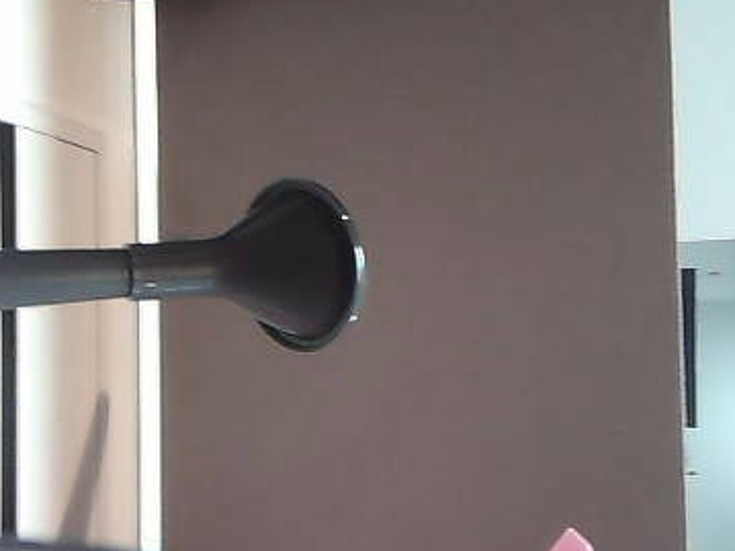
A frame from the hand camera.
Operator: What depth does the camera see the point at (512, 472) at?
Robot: 53.2 centimeters.
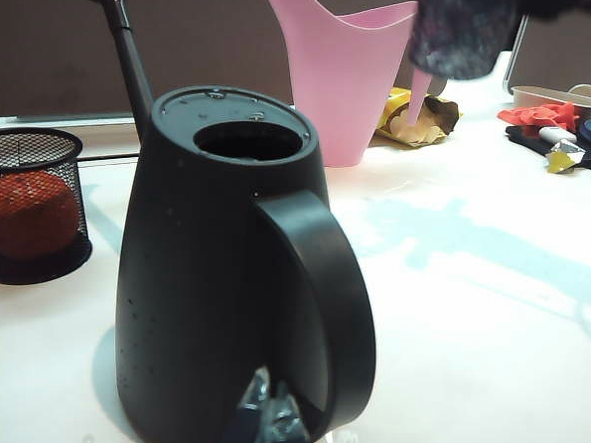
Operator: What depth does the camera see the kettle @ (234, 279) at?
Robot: 19.5 centimeters.
